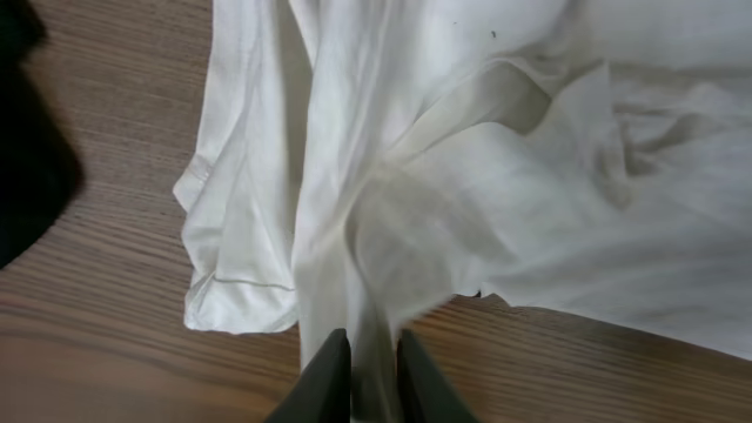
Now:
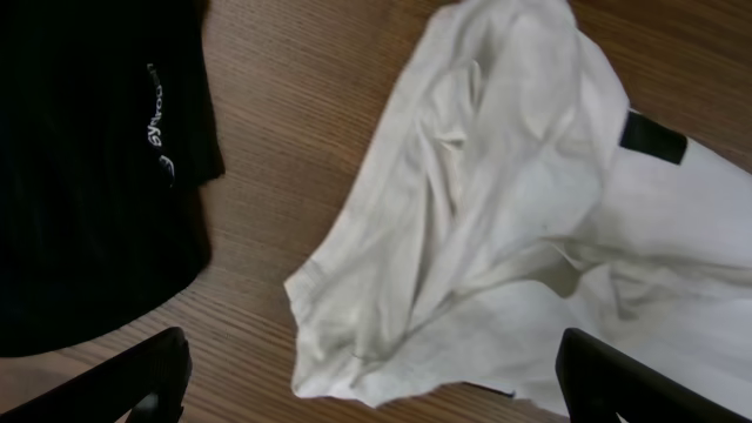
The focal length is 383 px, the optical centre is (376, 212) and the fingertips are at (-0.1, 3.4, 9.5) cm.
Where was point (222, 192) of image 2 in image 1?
[60, 68]
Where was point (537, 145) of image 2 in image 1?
out of view
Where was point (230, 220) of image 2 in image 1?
[90, 112]
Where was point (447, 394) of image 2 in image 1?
[442, 312]
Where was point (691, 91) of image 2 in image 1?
out of view
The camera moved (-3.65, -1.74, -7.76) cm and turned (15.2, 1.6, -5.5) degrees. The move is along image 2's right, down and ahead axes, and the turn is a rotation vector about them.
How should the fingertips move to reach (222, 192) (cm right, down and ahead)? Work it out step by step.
Same point in image 1: (60, 68)
Lens distortion: small
Corrected for the turn = (60, 68) rotated by (-15.2, -1.6, 5.5) degrees = (75, 146)
Shift in x = 75 - 222 = -147 px
Pixels from centre = 75 - 376 = -301 px
Depth = (focal length * move right - pixels from centre * move ahead) / shift = (383 * (-3.65) - (-301) * (-7.76)) / (-147) = (-1397.95 - 2335.76) / (-147) = -3733.71 / (-147) = 25.4 cm
Right of the camera = (x - centre x) * depth / focal length = (222 - 376) * 25.4 / 383 = -10.2 cm
Down from the camera = (y - centre y) * depth / focal length = (192 - 212) * 25.4 / 383 = -1.3 cm
From the fingertips = (right, down, depth) - fingertips = (-10.2, -1.3, 25.4) - (-0.1, 3.4, 9.5) = (-10.1, -4.7, 15.9) cm
Would closing now pinch that exact spot? no
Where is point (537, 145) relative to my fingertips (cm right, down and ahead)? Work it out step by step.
Same point in image 1: out of view, so can't triangulate
Depth by eye ≈ 22.1 cm
Right of the camera = (x - centre x) * depth / focal length = (537 - 376) * 22.1 / 383 = 9.3 cm
Down from the camera = (y - centre y) * depth / focal length = (145 - 212) * 22.1 / 383 = -3.9 cm
From the fingertips = (right, down, depth) - fingertips = (9.3, -3.9, 22.1) - (-0.1, 3.4, 9.5) = (9.4, -7.3, 12.6) cm
Would closing now pinch that exact spot? no
